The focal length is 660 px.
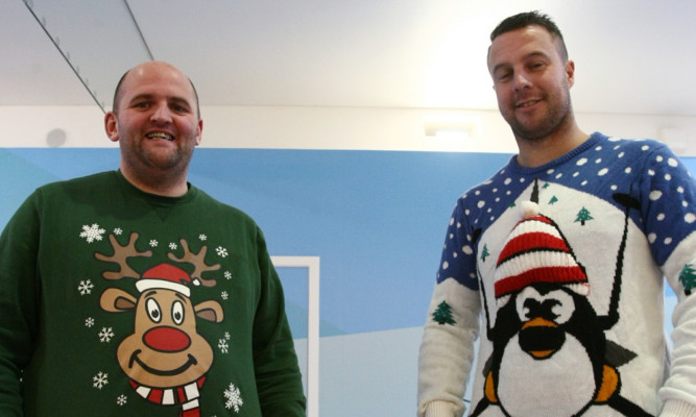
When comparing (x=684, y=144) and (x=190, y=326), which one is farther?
(x=684, y=144)

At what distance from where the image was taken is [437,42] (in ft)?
11.3

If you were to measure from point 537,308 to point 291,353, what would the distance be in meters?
0.62

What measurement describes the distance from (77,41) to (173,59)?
689 millimetres

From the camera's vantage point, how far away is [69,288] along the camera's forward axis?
4.29 ft

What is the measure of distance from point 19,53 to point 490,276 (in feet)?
9.51

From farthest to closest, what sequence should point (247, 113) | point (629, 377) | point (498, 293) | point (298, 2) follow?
point (247, 113), point (298, 2), point (498, 293), point (629, 377)

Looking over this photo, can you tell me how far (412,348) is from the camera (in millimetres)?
3443

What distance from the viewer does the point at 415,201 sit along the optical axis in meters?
3.75

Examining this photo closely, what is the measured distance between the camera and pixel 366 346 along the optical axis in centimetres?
343

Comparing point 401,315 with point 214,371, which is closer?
point 214,371

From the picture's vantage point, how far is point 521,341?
128cm

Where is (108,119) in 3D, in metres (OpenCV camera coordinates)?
(-0.57, -0.21, 1.58)

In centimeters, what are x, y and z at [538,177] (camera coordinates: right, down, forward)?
(42, -7, 144)

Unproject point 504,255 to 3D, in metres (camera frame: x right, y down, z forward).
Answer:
(0.32, 0.10, 1.37)

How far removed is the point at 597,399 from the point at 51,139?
3469mm

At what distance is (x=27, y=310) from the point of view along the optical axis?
1.29 meters

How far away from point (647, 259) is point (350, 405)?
2.32 meters

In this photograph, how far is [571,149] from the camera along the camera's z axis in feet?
4.76

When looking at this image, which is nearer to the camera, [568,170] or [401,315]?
[568,170]

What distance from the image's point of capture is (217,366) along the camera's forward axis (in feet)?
4.43

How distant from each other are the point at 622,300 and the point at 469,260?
40 centimetres

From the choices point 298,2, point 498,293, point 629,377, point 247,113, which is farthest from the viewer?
point 247,113
